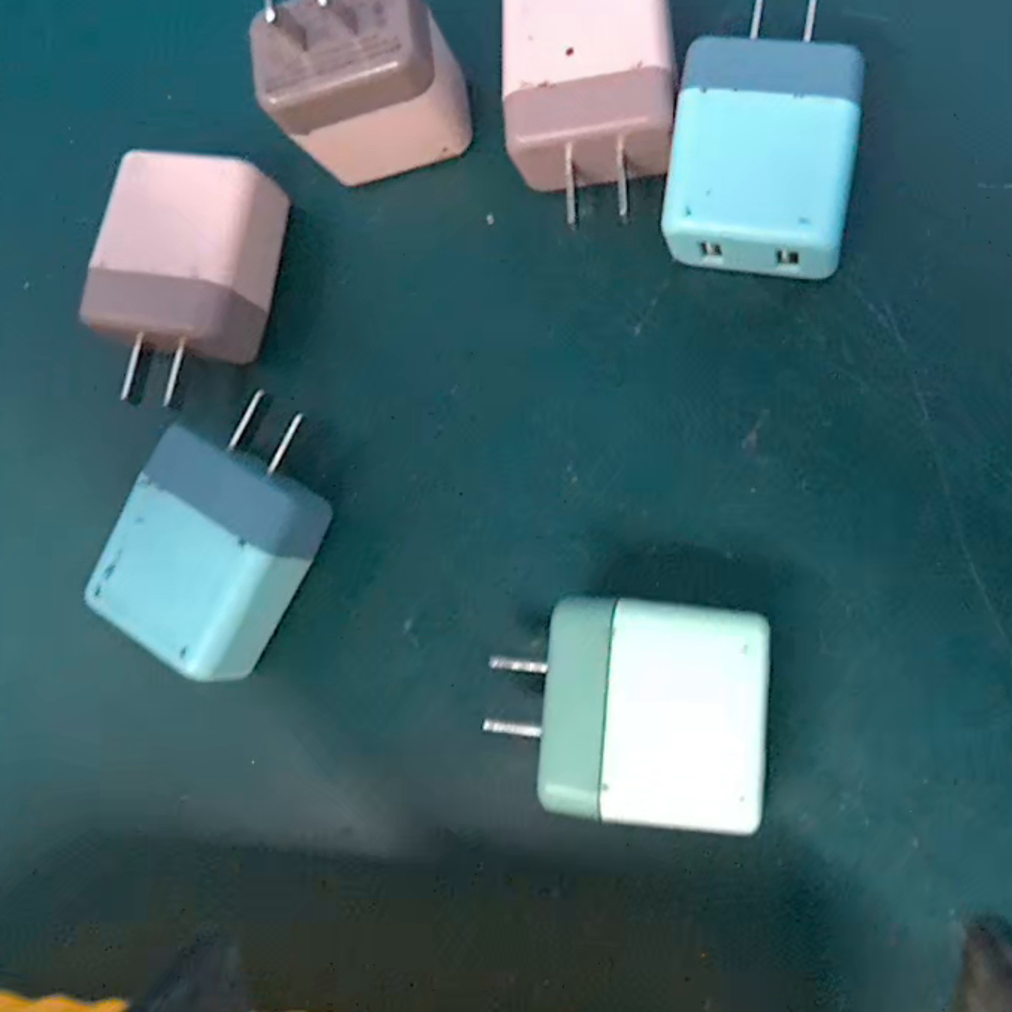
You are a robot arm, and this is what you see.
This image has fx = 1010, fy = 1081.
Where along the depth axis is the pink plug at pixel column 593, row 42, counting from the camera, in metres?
It's about 0.237 metres away.
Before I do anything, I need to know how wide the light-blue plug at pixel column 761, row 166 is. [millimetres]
Looks like 40 millimetres.
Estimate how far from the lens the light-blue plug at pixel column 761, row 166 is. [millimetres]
The camera is 224 millimetres from the light-blue plug at pixel column 761, row 166.
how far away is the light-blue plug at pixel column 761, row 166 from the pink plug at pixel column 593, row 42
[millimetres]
The distance is about 50 millimetres.
